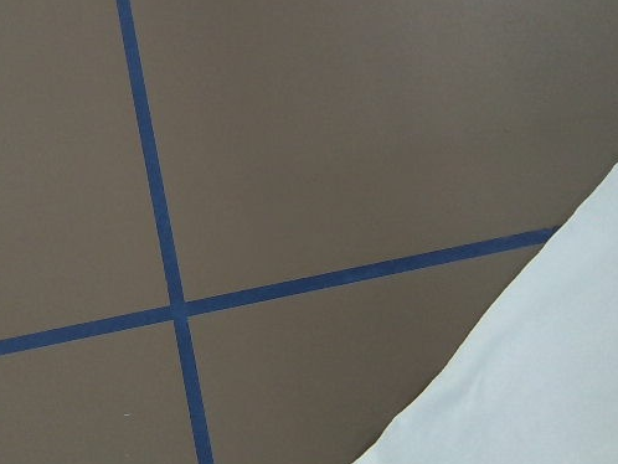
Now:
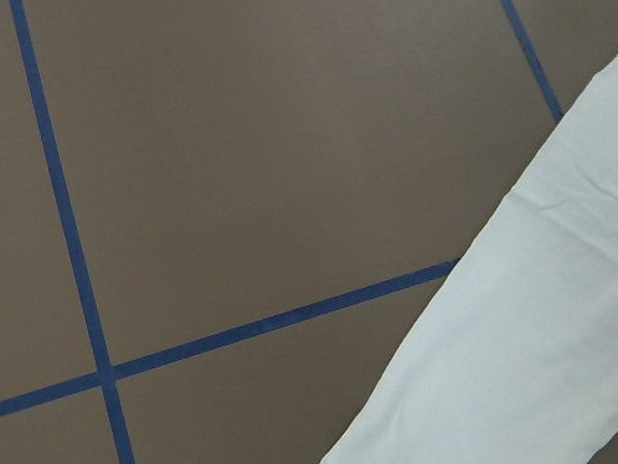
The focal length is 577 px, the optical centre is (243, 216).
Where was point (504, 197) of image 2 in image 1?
[615, 166]
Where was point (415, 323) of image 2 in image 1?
[505, 289]
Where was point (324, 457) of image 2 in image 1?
[396, 416]
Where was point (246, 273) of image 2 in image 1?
[330, 220]
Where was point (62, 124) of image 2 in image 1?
[149, 48]
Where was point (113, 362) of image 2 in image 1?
[186, 298]
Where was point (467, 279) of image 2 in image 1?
[566, 249]
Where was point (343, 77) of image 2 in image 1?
[450, 20]
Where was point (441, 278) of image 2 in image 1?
[537, 245]
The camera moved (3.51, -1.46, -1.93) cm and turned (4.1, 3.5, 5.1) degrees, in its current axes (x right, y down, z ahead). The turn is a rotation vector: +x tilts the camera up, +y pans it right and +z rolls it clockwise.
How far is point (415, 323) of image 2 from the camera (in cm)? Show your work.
Same point in image 1: (505, 289)
Lens distortion: small
Corrected for the turn = (505, 289) rotated by (-4.1, -3.5, -5.1) degrees = (473, 307)
Parallax in x = 473 − 415 = 58 px
Pixels from centre = 473 − 243 = 230 px
Depth = (focal length × move right − pixels from centre × move ahead) ÷ parallax = (577 × 3.51 − 230 × (-1.93)) ÷ 58 = (2025.27 − (-443.9)) ÷ 58 = 2469.17 ÷ 58 = 42.6 cm
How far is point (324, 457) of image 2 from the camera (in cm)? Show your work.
Same point in image 1: (396, 416)
Lens distortion: small
Corrected for the turn = (396, 416) rotated by (-4.1, -3.5, -5.1) degrees = (382, 447)
Parallax in x = 382 − 324 = 58 px
Pixels from centre = 382 − 243 = 139 px
Depth = (focal length × move right − pixels from centre × move ahead) ÷ parallax = (577 × 3.51 − 139 × (-1.93)) ÷ 58 = (2025.27 − (-268.27)) ÷ 58 = 2293.54 ÷ 58 = 39.5 cm
